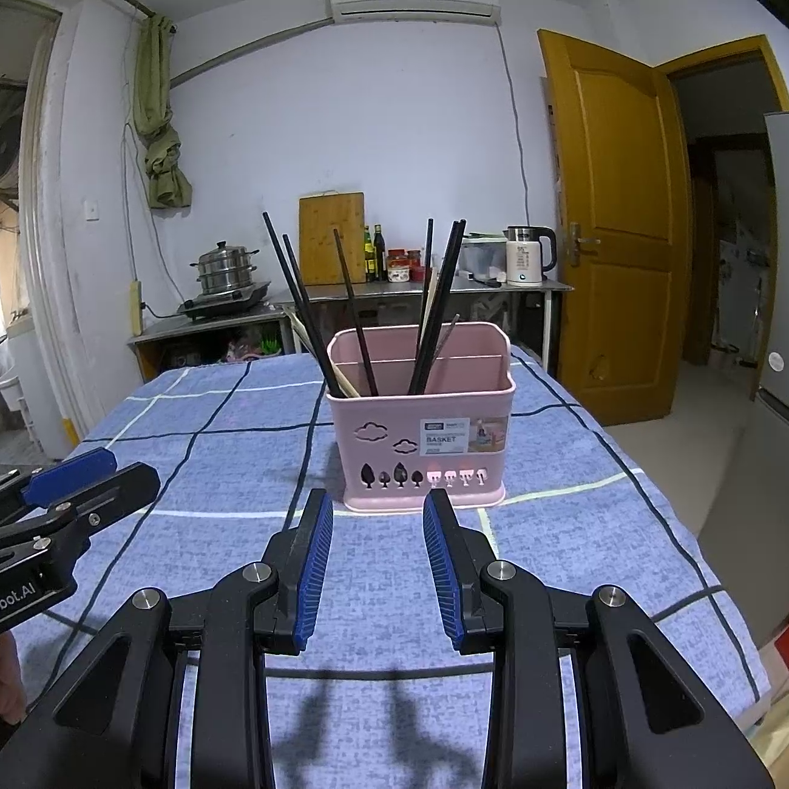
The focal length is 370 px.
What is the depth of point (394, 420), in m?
0.286
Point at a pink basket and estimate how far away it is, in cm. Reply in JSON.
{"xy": [419, 425], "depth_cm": 28.6}
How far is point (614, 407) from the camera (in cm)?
163.8
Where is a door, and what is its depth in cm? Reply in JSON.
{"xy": [615, 243], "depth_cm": 128.3}
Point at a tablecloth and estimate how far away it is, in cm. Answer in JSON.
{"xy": [232, 462], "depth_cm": 41.3}
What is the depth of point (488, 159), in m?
1.462
